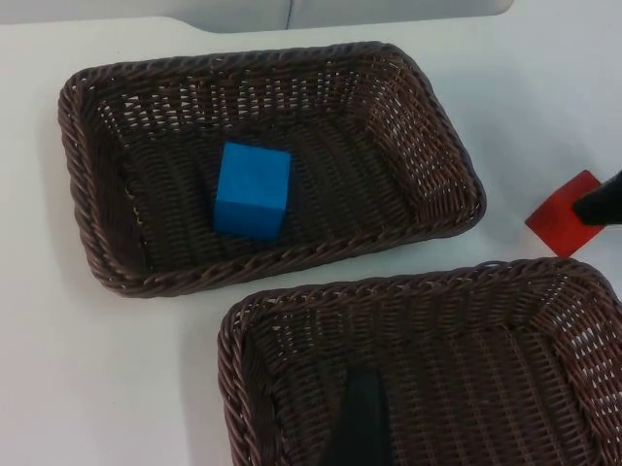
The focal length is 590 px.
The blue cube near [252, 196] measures 1.9 in across.
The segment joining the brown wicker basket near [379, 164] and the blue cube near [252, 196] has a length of 6.0 in.
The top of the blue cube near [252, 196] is 2.7 in above the table.
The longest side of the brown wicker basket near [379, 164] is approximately 11.6 in.
